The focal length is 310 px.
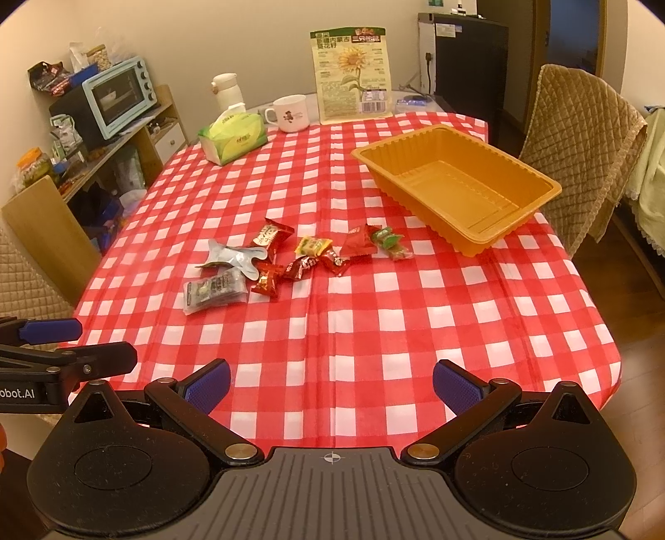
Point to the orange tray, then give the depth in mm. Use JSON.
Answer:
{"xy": [420, 160], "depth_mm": 521}

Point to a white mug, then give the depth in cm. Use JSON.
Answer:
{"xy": [290, 113], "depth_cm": 66.3}

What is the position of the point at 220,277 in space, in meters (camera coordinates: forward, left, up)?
(0.380, 0.142, 0.013)

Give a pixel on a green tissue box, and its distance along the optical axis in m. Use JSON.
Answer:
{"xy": [234, 138], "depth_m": 0.616}

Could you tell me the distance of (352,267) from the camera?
1.284 ft

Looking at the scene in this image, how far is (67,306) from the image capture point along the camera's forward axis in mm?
871

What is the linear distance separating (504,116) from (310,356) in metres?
3.281

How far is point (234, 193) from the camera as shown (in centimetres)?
55.2

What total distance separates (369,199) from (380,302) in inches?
8.00

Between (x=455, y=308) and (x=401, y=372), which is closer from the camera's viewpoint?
(x=401, y=372)

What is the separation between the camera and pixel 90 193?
102.2 centimetres

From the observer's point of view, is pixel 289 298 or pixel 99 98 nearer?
pixel 289 298

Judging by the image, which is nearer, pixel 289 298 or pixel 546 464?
pixel 546 464

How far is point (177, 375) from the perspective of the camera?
32.0 centimetres

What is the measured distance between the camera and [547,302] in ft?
1.046

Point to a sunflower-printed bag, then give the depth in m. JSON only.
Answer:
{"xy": [353, 74], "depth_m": 0.651}

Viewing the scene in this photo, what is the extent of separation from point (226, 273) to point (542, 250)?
440 millimetres

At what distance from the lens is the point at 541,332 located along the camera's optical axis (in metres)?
0.294

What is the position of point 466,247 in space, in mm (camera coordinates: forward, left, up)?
(358, -167, 49)

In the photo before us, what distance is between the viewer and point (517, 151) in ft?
6.673

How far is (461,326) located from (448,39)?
1.061 metres
